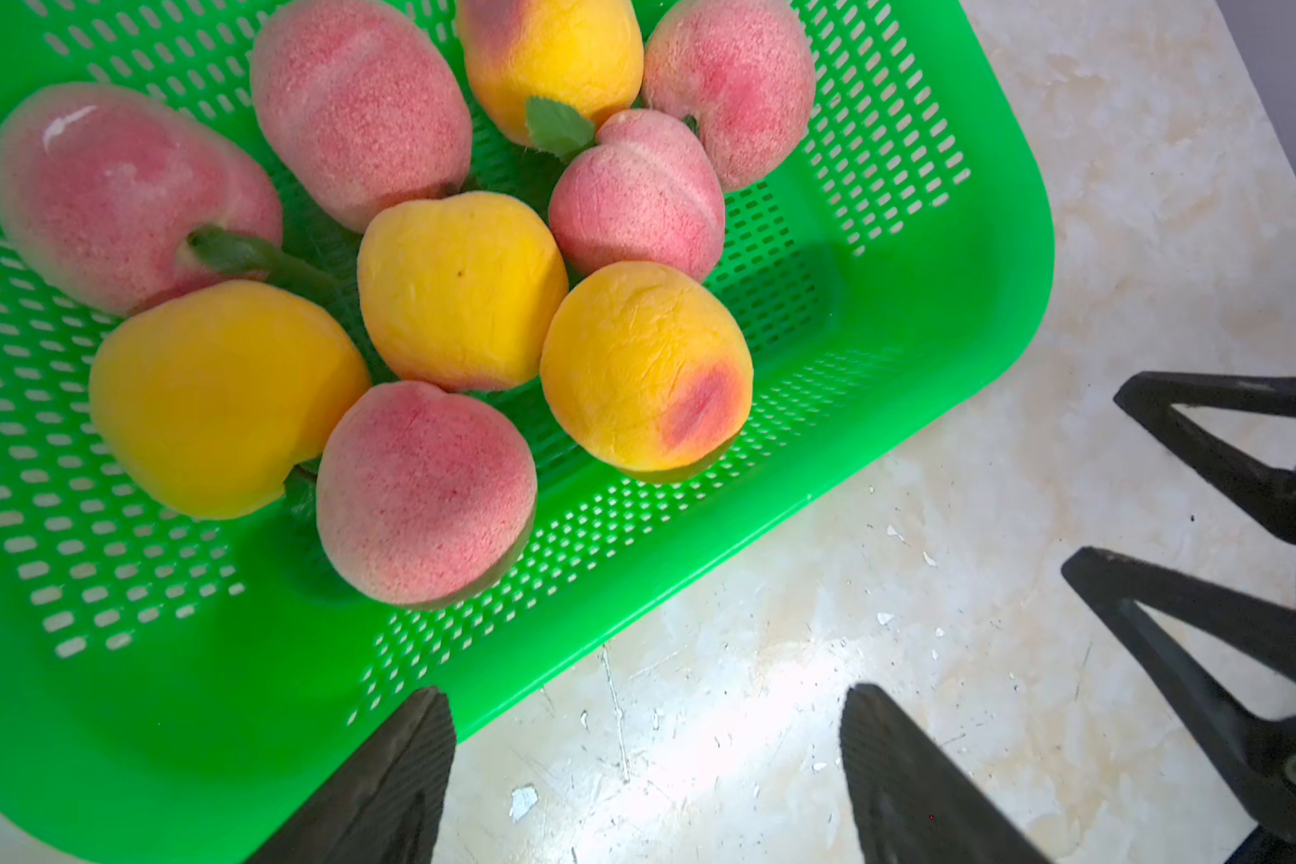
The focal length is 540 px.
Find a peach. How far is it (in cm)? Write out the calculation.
Pixel: (359, 99)
Edges: (280, 156), (440, 53)
Size in the image = √((440 - 280)² + (156 - 53)²) = 190 px
True size ≈ 6.5 cm
Distance from the camera = focal length × true size / size in the image = 540 × 6.5 / 190 = 18.5 cm
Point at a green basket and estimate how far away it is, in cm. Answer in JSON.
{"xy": [150, 666], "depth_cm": 15.3}
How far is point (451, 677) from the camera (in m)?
0.15
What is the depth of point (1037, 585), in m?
0.31
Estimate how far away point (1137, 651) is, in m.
0.16
